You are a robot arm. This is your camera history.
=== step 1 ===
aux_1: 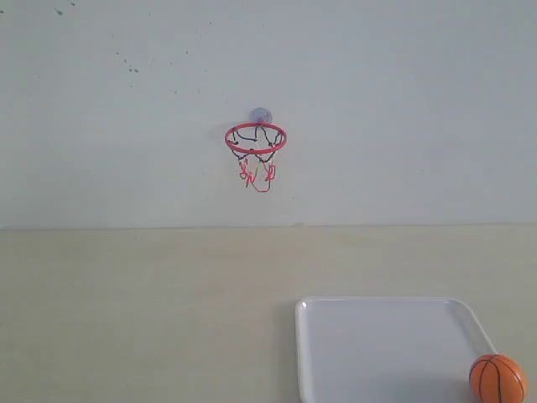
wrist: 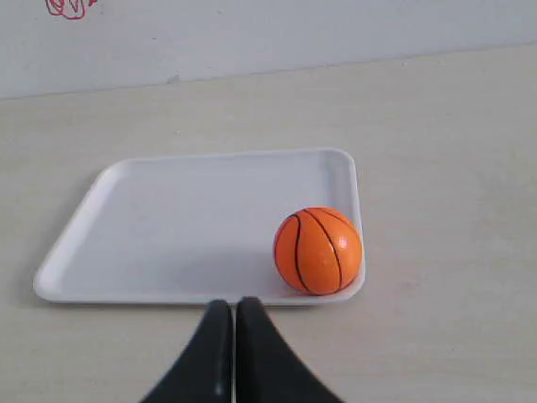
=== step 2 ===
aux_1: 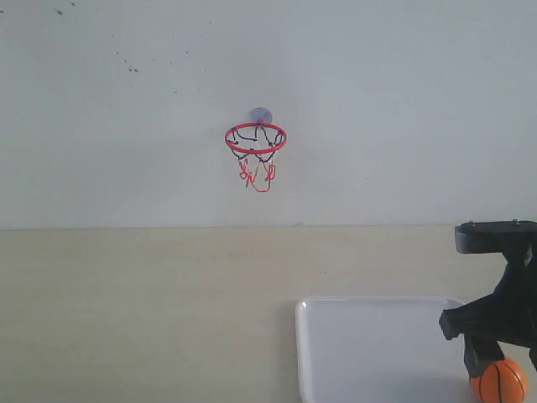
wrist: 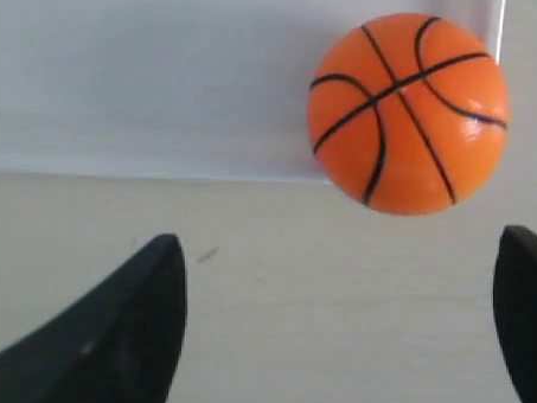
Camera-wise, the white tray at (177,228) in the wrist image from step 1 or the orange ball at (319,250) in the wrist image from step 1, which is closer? orange ball
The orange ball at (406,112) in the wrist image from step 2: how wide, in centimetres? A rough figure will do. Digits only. 6
